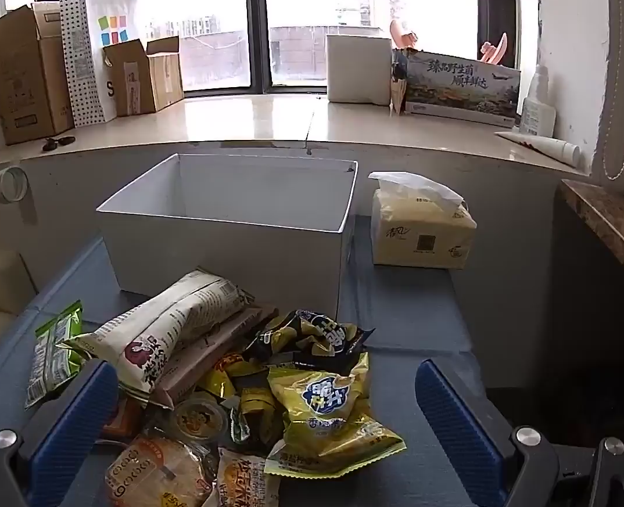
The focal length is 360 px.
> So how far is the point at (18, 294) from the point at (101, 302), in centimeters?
~61.5 centimeters
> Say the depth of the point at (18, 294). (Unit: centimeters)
I'd say 72.6 centimeters.
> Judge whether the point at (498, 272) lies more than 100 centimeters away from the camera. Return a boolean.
false
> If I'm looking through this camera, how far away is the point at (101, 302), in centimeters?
Looks like 40.1 centimeters.
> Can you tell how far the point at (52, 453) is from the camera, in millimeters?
About 56 millimeters.
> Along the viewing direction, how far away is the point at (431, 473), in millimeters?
Estimated at 244 millimeters.
